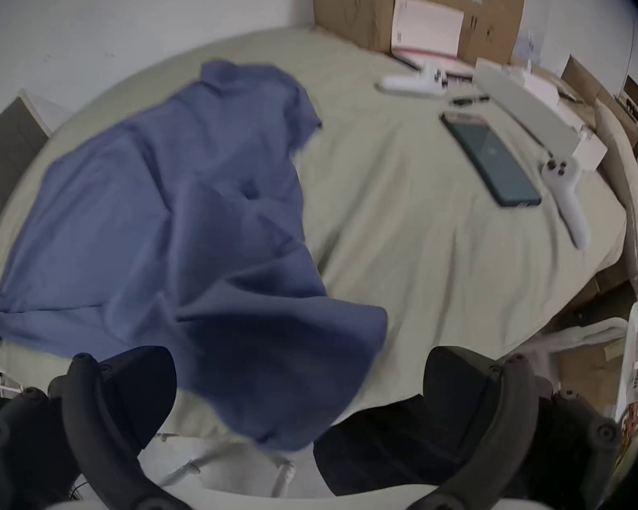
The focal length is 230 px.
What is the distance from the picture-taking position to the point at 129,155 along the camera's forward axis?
220 mm

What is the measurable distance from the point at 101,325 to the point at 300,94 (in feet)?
1.248

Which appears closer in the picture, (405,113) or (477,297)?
(477,297)

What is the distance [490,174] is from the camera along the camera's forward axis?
20.7cm

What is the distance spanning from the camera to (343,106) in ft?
0.858

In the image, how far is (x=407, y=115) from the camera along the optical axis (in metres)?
0.257

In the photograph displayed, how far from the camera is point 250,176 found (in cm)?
20.1

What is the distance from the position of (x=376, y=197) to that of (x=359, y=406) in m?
0.163

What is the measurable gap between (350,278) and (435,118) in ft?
0.871

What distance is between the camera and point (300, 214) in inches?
7.36

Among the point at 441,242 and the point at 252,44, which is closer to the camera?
the point at 441,242

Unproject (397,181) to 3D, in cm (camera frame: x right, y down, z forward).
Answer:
(7.5, -6.8, 20.3)

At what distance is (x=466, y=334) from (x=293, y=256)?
140mm

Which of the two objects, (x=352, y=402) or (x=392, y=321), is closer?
(x=352, y=402)

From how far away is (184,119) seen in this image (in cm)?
24.7

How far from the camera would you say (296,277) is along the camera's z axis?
0.503 ft

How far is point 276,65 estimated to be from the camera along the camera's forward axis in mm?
345

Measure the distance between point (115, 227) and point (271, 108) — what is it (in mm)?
225

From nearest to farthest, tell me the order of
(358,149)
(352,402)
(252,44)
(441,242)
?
(352,402)
(441,242)
(358,149)
(252,44)

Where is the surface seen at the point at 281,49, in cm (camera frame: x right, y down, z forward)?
(-7.9, -50.4, 41.1)

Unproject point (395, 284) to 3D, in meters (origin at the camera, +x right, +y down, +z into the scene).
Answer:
(0.055, 0.022, 0.161)

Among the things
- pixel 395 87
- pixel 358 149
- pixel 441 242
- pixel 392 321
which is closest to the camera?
pixel 392 321
